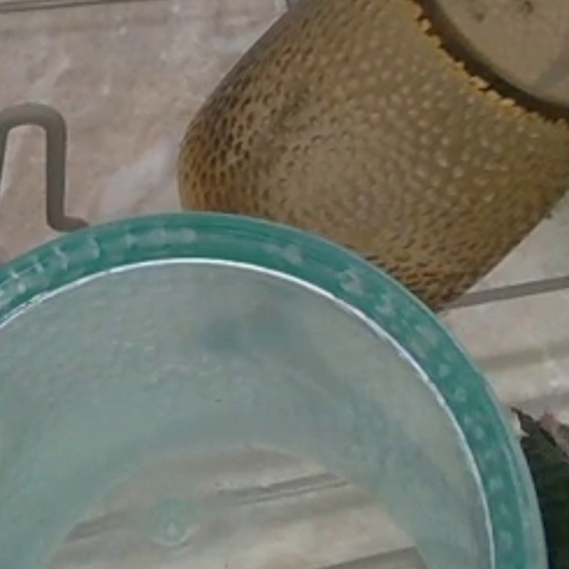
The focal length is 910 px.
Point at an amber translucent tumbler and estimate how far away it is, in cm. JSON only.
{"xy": [423, 103], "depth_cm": 15.1}
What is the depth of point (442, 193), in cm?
15.9
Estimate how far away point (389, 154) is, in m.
0.159
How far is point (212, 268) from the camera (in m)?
0.082
